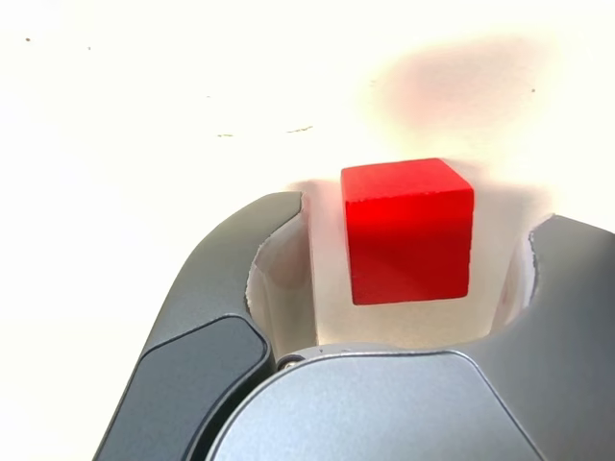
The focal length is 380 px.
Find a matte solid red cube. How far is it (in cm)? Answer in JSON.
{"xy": [408, 210], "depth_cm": 11.8}
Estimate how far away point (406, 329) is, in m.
0.182
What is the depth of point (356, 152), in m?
0.149
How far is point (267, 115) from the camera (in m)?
0.145
